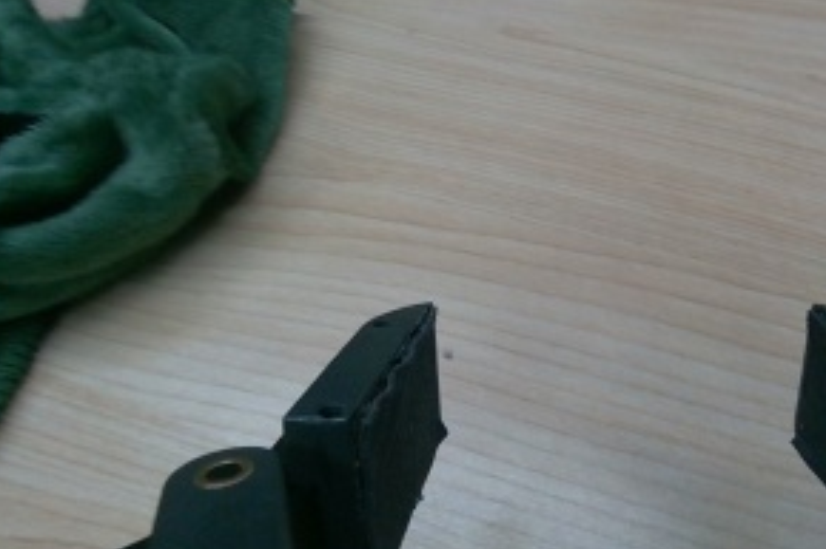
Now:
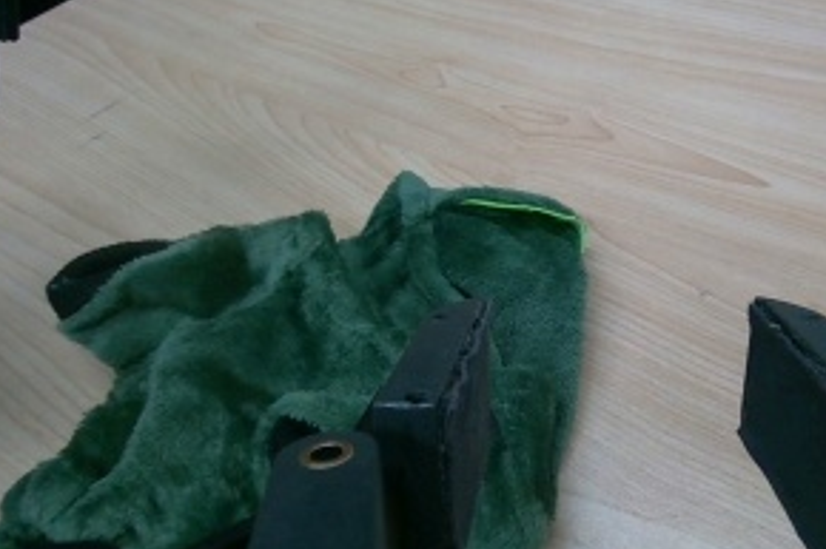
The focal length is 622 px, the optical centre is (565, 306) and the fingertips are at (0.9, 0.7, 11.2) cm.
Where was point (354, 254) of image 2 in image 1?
[64, 29]
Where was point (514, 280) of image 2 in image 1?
[207, 3]
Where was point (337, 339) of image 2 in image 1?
[37, 82]
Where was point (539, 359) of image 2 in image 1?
[234, 58]
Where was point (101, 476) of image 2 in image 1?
out of view
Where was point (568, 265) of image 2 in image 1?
out of view
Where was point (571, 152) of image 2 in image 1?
out of view
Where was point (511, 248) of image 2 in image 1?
out of view
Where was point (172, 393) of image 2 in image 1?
out of view
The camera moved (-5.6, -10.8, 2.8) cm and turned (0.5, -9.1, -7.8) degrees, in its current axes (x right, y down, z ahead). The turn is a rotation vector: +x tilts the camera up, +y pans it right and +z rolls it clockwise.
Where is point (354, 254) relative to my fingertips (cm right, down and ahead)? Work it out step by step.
In image 1: (64, 29)
Lens distortion: small
Corrected for the turn = (64, 29) rotated by (-0.5, 9.1, 7.8) degrees = (247, 10)
Disparity in y = 10 - 254 = -244 px
Pixels from centre = 10 - 306 = -296 px
Depth = (focal length * move down - pixels from centre * move ahead) / disparity = (622 * (-10.8) - (-296) * 2.8) / (-244) = (-6717.6 - (-828.8)) / (-244) = -5888.8 / (-244) = 24.1 cm
Right of the camera = (x - centre x) * depth / focal length = (354 - 565) * 24.1 / 622 = -8.2 cm
Down from the camera = (y - centre y) * depth / focal length = (254 - 306) * 24.1 / 622 = -2.0 cm
Offset = (right, down, depth) - fingertips = (-8.2, -2.0, 24.1) - (0.9, 0.7, 11.2) = (-9.1, -2.7, 12.9) cm
Between the fingers? no
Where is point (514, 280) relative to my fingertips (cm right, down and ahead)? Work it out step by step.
In image 1: (207, 3)
Lens distortion: small
Corrected for the turn = (207, 3) rotated by (-0.5, 9.1, 7.8) degrees = (369, -6)
Disparity in y = -6 - 280 = -286 px
Pixels from centre = -6 - 306 = -312 px
Depth = (focal length * move down - pixels from centre * move ahead) / disparity = (622 * (-10.8) - (-312) * 2.8) / (-286) = (-6717.6 - (-873.6)) / (-286) = -5844 / (-286) = 20.4 cm
Right of the camera = (x - centre x) * depth / focal length = (514 - 565) * 20.4 / 622 = -1.7 cm
Down from the camera = (y - centre y) * depth / focal length = (280 - 306) * 20.4 / 622 = -0.9 cm
Offset = (right, down, depth) - fingertips = (-1.7, -0.9, 20.4) - (0.9, 0.7, 11.2) = (-2.6, -1.6, 9.2) cm
Between the fingers? no
